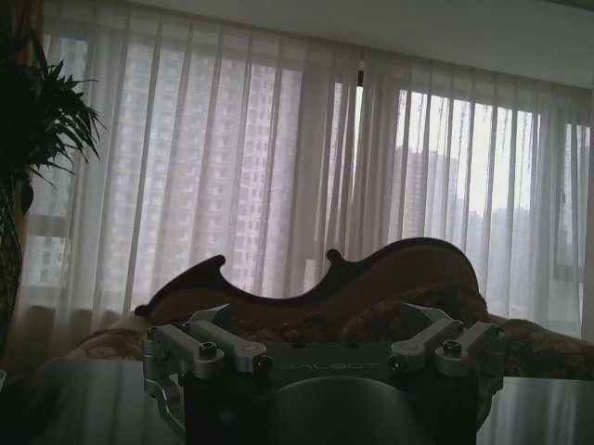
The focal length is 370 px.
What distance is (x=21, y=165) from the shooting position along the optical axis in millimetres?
1452

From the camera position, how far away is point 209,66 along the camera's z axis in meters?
2.250

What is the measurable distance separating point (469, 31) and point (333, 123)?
897mm

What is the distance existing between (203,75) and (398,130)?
131.5cm

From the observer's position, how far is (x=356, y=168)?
2.402m

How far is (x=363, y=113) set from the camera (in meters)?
2.431

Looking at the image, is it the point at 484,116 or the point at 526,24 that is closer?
the point at 526,24

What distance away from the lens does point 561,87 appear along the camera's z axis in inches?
105.82

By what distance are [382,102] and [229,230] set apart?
1.331 meters

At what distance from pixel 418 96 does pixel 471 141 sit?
49.4 centimetres

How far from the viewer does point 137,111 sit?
2169mm

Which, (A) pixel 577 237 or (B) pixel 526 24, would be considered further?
(A) pixel 577 237

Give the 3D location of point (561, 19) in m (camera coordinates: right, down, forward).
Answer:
(1.278, -0.998, 1.751)

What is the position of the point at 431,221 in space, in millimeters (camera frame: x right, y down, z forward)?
(911, -31, 2482)

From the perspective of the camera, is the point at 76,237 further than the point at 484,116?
No

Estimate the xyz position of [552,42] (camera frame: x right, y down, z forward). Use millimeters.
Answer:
(1380, -992, 1956)

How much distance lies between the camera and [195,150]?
7.268ft

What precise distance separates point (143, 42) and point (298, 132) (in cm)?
107.5

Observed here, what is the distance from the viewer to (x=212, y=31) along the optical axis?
89.03 inches

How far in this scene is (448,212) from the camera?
8.222 feet

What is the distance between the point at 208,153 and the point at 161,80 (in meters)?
0.519
